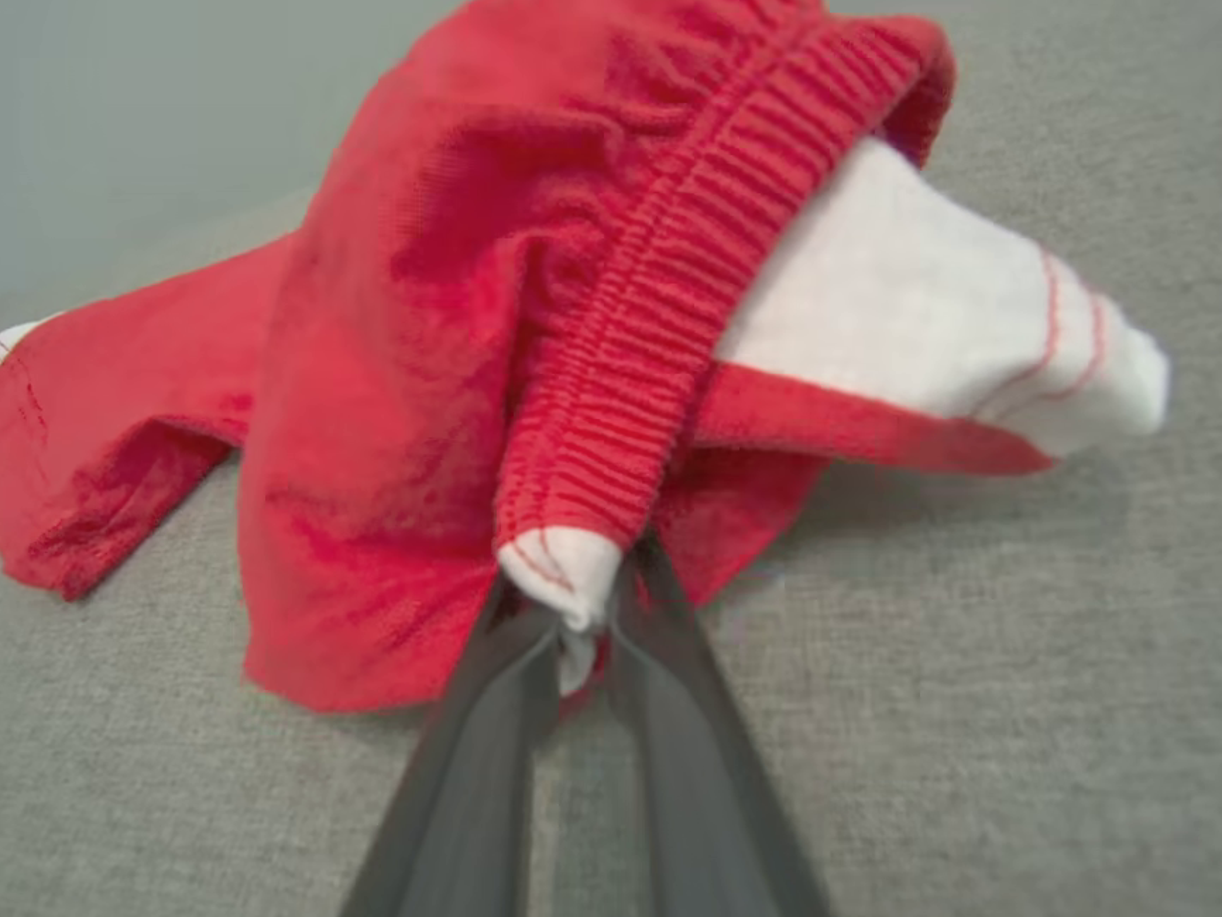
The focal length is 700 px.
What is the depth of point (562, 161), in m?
0.089
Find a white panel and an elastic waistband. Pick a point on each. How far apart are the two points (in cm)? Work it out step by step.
White panel: pixel (926, 322), depth: about 8.7 cm
Elastic waistband: pixel (630, 292), depth: about 8.8 cm
Gap across the image: about 3.8 cm
Depth gap = 8.8 - 8.7 = 0.1 cm
Total distance = sqrt(gap across the image^2 + depth gap^2) = sqrt(3.8^2 + 0.1^2) = 3.8 cm
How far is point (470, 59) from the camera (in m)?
0.094
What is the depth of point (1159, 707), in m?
0.085
